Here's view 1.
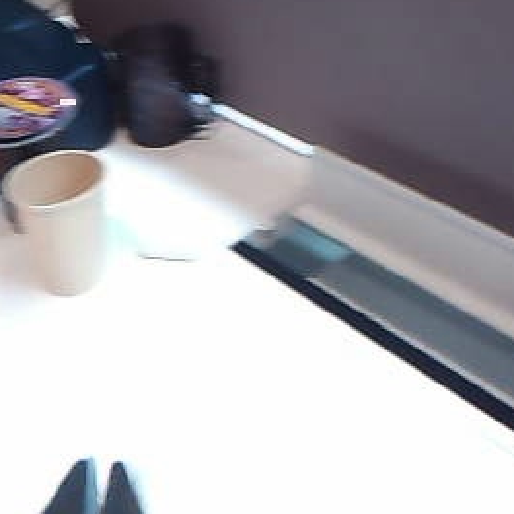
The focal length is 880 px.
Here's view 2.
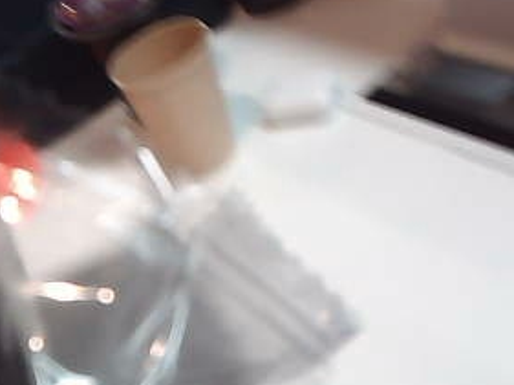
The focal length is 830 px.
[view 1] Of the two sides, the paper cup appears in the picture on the left.
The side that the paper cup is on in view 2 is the left.
